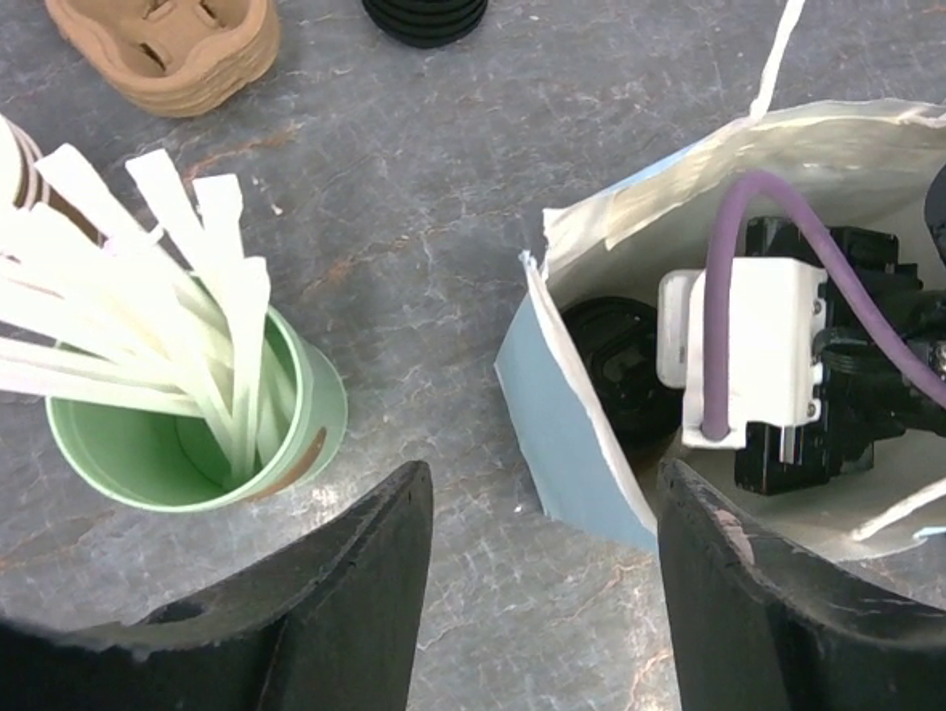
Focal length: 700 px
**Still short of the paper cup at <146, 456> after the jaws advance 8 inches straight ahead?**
No.

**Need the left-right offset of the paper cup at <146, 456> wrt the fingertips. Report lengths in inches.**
8.2 left

